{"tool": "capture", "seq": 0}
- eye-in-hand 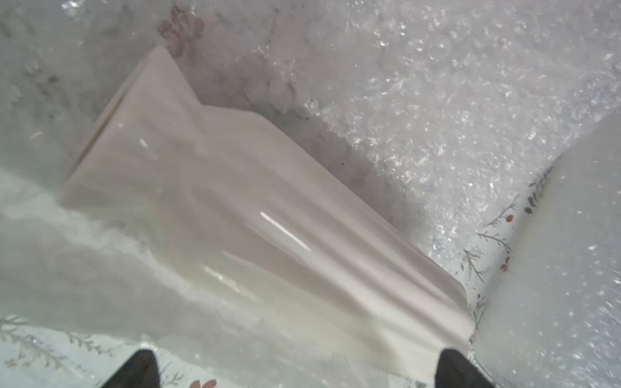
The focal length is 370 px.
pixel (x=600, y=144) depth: 23.5 centimetres
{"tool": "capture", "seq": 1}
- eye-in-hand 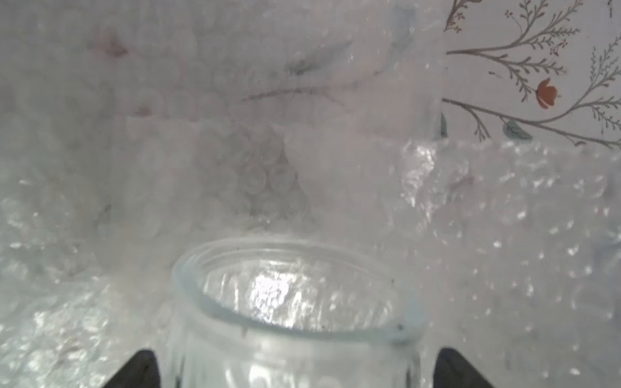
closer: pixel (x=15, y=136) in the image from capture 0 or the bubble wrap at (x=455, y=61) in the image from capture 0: pixel (x=15, y=136) in the image from capture 0
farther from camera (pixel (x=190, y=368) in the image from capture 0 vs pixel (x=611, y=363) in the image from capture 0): pixel (x=611, y=363) in the image from capture 0
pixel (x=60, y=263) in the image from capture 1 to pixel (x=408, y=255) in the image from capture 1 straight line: 12.4 centimetres
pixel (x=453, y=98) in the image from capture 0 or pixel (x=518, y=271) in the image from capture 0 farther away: pixel (x=518, y=271) in the image from capture 0
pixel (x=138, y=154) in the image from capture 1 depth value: 12.1 centimetres
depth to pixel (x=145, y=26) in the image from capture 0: 12.5 centimetres
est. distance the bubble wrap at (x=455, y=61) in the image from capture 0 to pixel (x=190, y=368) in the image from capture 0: 19.8 centimetres
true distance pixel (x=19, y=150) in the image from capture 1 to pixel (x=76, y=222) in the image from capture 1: 2.7 centimetres
